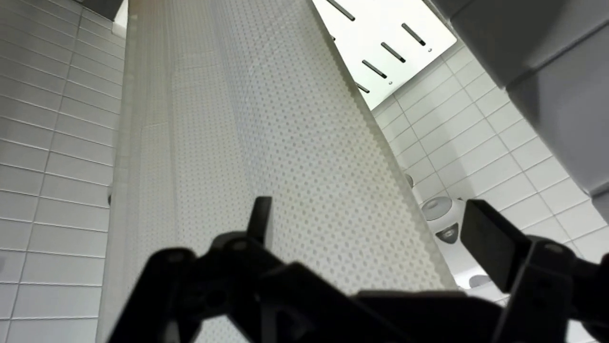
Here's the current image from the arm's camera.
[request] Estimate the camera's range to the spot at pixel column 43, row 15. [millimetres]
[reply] 1227 millimetres
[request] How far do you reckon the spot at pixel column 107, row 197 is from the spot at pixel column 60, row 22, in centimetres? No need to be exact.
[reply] 73 centimetres
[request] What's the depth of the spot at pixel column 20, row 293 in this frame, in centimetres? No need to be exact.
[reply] 76 centimetres
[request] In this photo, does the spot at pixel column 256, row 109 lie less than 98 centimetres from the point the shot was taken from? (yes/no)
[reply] yes
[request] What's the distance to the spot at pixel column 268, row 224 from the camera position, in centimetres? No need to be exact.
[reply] 13 centimetres
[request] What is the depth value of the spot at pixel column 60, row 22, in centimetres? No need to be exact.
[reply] 126 centimetres
